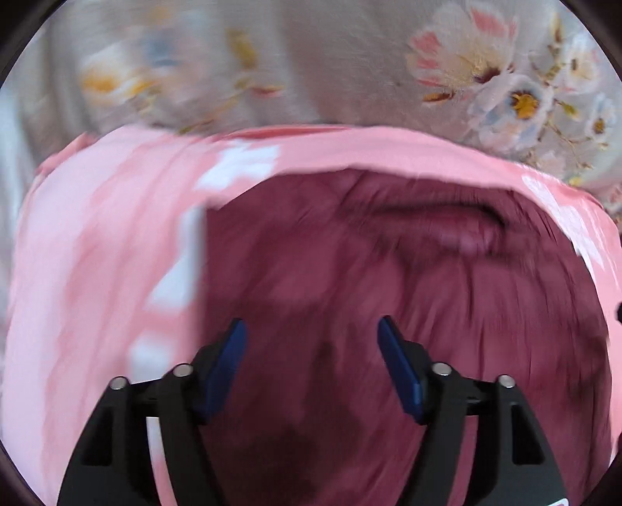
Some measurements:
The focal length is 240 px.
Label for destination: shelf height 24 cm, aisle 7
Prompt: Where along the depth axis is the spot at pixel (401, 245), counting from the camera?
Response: 20.4 centimeters

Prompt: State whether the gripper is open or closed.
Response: It is open.

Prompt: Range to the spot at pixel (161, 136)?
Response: 30.7 centimeters

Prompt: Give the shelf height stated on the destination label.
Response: 24 cm

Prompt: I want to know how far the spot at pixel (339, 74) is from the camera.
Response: 25.5 centimeters

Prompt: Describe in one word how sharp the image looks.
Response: Blurry

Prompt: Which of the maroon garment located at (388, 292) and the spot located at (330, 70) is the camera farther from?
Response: the spot located at (330, 70)

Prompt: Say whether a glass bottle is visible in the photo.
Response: No, there isn't one.

